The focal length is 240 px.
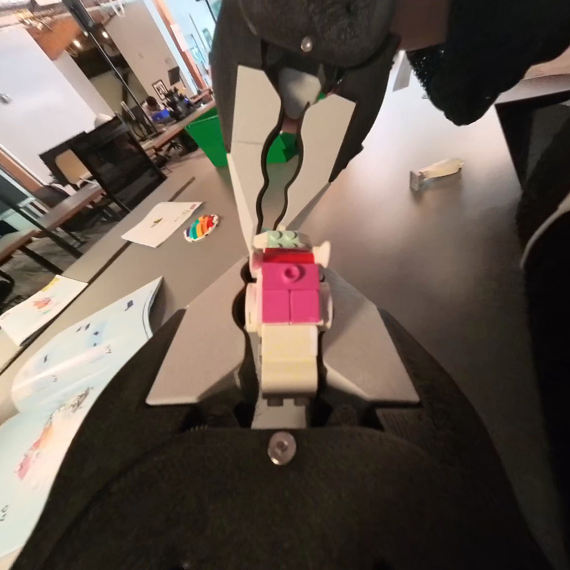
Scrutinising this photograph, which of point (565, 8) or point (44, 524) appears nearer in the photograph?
point (44, 524)

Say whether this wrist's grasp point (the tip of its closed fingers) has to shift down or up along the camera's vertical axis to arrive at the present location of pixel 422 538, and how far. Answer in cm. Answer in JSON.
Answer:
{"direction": "down", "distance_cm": 5.7}

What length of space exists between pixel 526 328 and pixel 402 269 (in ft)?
0.268

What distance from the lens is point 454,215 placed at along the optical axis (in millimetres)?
211

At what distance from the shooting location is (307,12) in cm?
11.1

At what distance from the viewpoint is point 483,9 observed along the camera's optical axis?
14.3 cm

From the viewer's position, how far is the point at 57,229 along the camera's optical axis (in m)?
4.595

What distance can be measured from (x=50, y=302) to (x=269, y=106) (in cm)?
53.4

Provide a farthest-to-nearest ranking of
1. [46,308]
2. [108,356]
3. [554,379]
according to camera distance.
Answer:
1. [46,308]
2. [108,356]
3. [554,379]

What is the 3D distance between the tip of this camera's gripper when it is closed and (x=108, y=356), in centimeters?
23.7

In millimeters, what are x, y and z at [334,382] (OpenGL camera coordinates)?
(14, -28, -70)

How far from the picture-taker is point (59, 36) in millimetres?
4853

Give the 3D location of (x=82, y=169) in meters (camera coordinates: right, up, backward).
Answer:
(-1.781, 1.015, -2.099)

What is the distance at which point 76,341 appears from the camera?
28.2cm

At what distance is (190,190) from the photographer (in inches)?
21.93

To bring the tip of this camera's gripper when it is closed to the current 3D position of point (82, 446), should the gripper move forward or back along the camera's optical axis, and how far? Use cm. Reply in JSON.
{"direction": "back", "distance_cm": 9.9}

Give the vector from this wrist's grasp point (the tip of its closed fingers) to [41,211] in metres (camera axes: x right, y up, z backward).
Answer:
(-3.590, 1.072, -3.373)

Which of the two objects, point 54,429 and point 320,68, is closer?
point 320,68

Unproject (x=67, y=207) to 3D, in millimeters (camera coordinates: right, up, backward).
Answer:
(-1741, 620, -1917)

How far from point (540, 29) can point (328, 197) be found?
0.641 ft

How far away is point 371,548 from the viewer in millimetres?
38

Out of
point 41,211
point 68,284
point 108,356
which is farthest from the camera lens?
point 41,211

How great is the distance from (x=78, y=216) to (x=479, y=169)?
254.2 cm

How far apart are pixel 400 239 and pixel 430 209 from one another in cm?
4.7

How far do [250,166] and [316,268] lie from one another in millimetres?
100

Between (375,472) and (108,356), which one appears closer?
(375,472)

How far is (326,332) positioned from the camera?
0.083 metres
